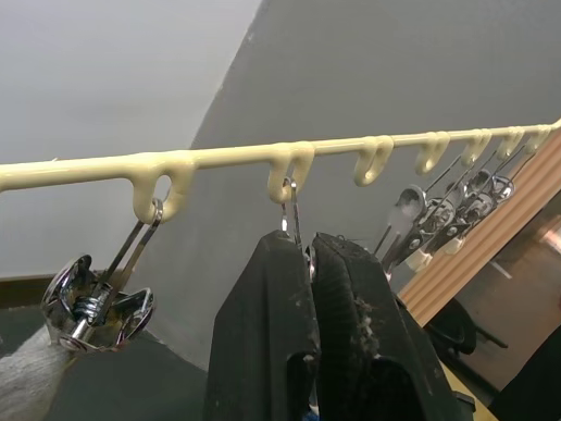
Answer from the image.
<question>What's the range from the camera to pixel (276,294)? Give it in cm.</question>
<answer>7 cm</answer>
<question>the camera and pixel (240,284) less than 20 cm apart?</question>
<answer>yes</answer>
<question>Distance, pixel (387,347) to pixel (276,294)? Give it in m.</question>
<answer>0.02 m</answer>
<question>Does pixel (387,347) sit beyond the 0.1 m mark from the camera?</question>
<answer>no</answer>
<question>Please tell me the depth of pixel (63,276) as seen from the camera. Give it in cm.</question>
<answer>15 cm</answer>
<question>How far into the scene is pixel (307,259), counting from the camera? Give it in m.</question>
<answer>0.08 m</answer>
